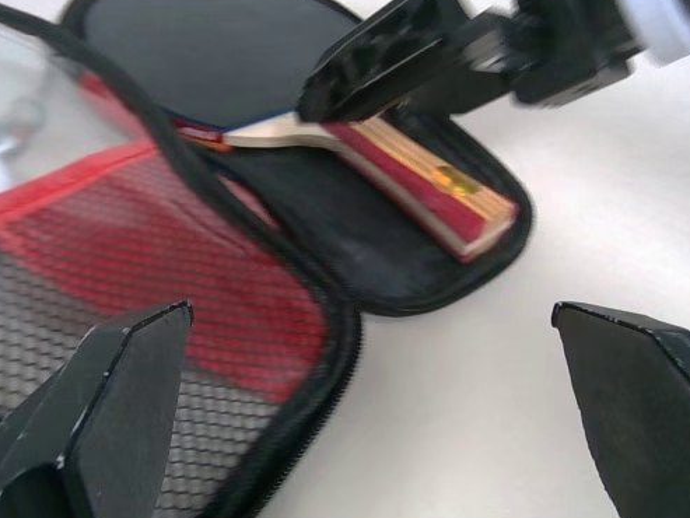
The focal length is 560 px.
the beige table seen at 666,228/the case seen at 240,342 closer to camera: case
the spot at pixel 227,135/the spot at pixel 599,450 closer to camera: spot at pixel 599,450
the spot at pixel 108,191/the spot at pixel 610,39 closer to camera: spot at pixel 610,39
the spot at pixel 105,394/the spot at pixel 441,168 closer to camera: spot at pixel 105,394
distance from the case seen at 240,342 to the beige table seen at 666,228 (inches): 8
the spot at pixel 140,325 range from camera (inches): 3
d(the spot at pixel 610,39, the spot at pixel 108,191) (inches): 6
